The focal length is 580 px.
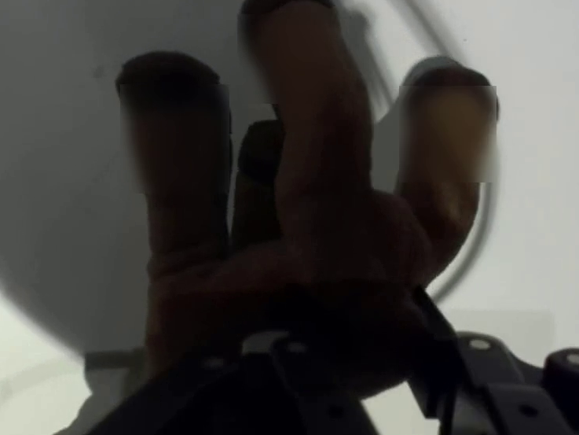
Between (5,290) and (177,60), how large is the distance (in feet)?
0.333

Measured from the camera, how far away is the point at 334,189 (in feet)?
0.447

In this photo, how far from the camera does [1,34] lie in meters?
0.180

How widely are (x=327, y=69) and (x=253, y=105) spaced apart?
0.075 meters

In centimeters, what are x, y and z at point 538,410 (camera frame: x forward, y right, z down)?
(9.9, 4.2, 3.3)

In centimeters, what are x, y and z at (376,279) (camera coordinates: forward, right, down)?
(13.6, 2.0, 1.5)

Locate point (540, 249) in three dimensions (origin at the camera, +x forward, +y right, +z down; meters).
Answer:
(0.267, 0.112, 0.015)

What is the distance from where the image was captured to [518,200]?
25.7cm

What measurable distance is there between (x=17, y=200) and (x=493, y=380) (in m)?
0.160

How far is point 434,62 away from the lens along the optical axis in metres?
0.228

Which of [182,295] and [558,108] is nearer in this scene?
[182,295]

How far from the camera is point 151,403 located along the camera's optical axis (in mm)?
104

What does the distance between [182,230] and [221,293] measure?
1.08 inches

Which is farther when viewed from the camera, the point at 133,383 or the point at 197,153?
the point at 133,383

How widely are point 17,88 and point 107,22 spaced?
0.120 ft

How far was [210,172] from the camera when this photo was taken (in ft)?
0.550

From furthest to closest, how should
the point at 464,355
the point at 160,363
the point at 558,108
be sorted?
1. the point at 558,108
2. the point at 160,363
3. the point at 464,355

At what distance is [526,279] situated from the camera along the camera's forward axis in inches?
10.61

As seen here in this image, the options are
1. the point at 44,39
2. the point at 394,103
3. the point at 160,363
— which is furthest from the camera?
the point at 394,103

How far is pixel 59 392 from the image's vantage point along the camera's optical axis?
0.215 m

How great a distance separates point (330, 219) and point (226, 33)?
0.098 metres

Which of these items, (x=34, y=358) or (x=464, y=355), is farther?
(x=34, y=358)

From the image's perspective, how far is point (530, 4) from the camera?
0.235 metres
